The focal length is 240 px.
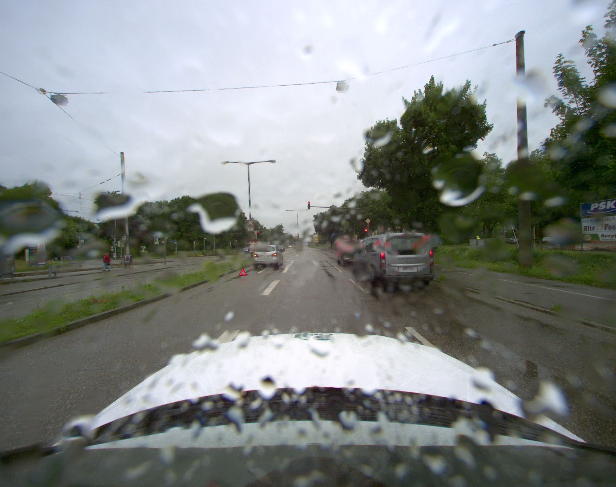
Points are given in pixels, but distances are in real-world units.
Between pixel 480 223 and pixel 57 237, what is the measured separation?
96.0m

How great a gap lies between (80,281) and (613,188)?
79.0 feet

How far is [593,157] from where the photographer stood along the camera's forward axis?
6.89 meters

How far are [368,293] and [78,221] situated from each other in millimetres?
104042

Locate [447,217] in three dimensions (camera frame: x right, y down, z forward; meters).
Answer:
(9.31, -1.74, 15.68)

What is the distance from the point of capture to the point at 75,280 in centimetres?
1456

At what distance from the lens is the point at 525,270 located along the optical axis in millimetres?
9278

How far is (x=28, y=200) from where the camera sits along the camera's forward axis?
49.5 metres

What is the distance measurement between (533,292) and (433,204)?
10.7 m

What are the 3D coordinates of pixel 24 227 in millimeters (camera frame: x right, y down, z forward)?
(-56301, -3096, 47432)

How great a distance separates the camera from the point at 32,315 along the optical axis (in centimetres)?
498

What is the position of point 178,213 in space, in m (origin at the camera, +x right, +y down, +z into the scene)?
(-35.73, -8.03, 65.37)

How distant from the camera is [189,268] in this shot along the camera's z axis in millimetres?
12509

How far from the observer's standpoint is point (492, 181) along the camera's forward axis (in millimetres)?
50233

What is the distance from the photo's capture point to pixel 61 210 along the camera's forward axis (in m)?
55.8

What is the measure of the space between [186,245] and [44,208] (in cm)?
2791

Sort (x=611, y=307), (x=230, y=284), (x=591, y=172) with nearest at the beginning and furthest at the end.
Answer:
(x=611, y=307)
(x=591, y=172)
(x=230, y=284)

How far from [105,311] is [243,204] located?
19196 millimetres

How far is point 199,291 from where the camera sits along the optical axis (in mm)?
8142

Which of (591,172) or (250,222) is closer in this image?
(591,172)

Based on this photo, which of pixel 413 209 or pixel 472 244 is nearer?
pixel 413 209

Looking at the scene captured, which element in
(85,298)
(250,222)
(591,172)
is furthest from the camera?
(250,222)

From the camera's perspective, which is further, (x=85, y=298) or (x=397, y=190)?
(x=397, y=190)
